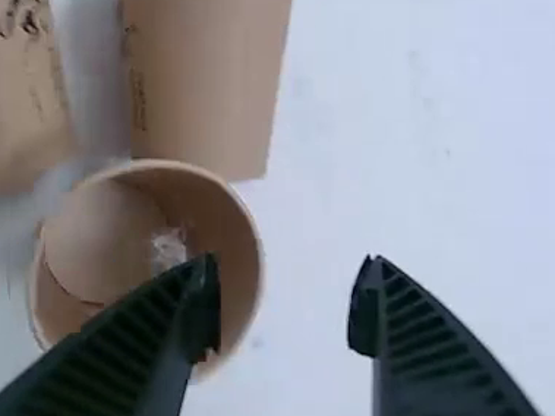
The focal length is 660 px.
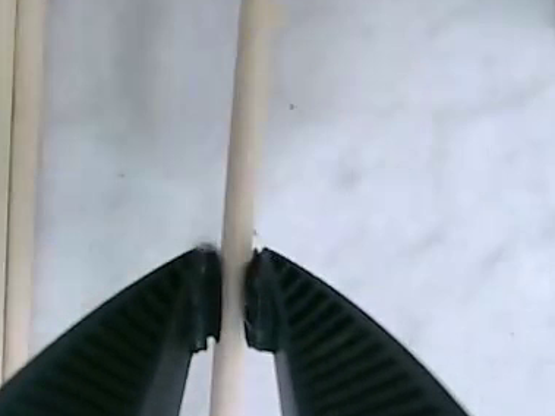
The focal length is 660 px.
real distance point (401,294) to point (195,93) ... 74 mm
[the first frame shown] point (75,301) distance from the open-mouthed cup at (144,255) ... 35 mm
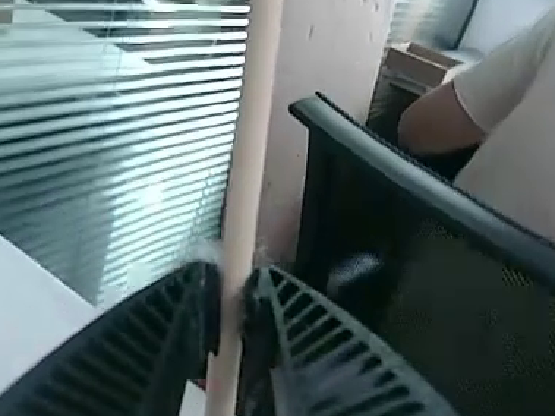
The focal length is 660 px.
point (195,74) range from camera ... 1110 mm
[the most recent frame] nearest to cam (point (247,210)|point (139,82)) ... point (247,210)
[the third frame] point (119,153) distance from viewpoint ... 1043 mm
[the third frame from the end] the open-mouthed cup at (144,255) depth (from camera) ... 288 mm
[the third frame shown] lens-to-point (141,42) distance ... 988 mm
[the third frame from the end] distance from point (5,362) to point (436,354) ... 222 mm
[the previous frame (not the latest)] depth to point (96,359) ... 100 mm
